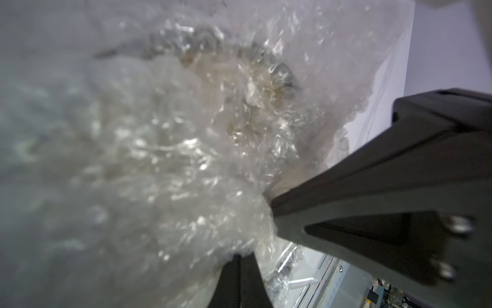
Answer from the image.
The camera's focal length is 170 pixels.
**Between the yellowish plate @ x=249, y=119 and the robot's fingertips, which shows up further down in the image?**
the robot's fingertips

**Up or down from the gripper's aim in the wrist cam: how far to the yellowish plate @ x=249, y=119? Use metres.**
up 0.063 meters

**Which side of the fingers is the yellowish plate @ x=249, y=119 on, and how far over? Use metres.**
right 0.003 meters

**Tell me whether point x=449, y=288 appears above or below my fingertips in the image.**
below

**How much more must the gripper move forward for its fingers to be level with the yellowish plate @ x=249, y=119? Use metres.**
roughly 0.020 meters

